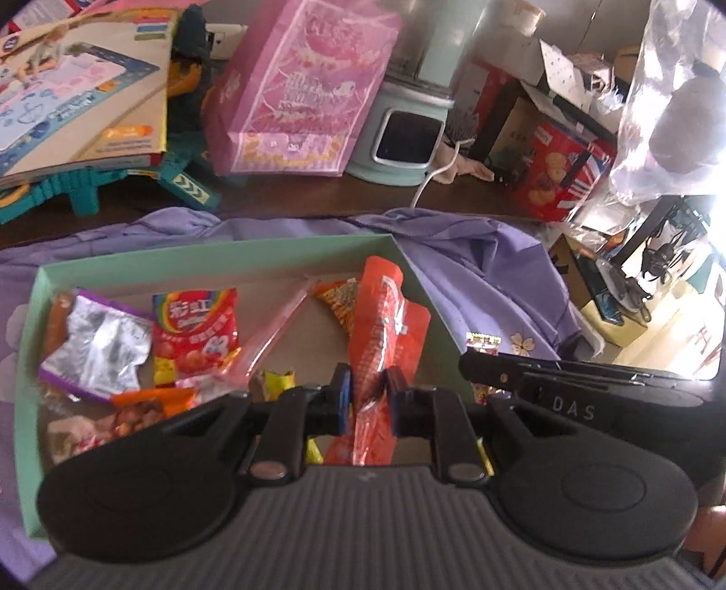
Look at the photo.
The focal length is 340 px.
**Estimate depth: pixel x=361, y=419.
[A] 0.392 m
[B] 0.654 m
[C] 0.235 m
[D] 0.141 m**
D

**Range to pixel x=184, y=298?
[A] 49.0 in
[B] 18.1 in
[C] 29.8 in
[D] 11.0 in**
D

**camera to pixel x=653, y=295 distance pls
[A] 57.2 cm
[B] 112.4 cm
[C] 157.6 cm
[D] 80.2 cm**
A

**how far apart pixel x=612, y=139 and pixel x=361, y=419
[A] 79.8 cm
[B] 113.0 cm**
A

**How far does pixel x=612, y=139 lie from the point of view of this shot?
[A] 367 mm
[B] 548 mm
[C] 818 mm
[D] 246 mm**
B

